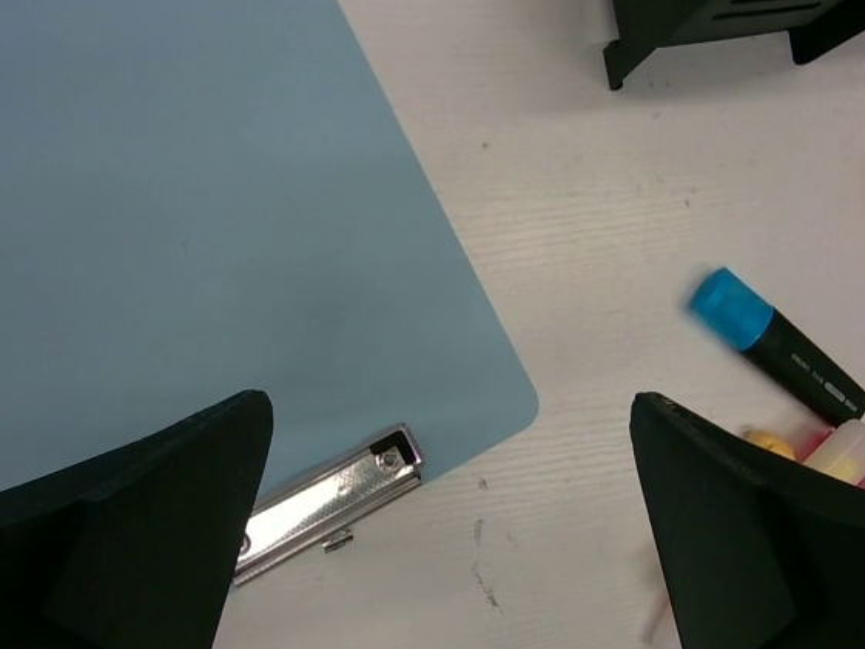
<question>To push the blue clipboard at (213, 222) out of the shot without it ever being centred, should the camera turn right or left?</question>
<answer>right</answer>
<question>To put the blue clipboard at (213, 222) dead centre, is aiming the camera a bit more to the right the correct fix?</question>
<answer>no</answer>
